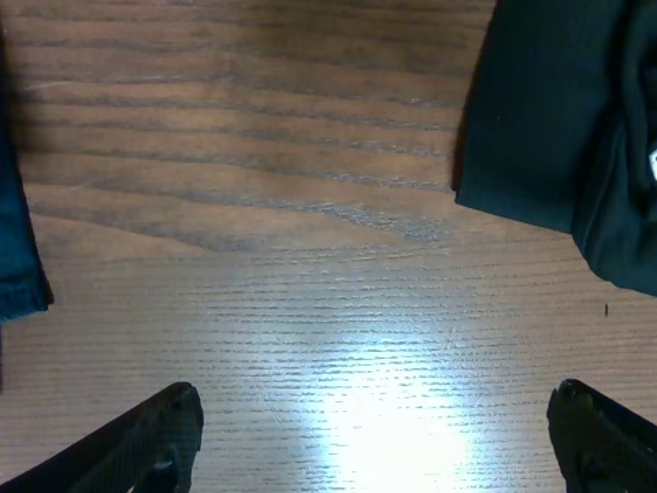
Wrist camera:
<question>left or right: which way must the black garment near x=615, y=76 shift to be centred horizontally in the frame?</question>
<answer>left</answer>
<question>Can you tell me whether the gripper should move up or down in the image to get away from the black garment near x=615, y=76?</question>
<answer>down</answer>
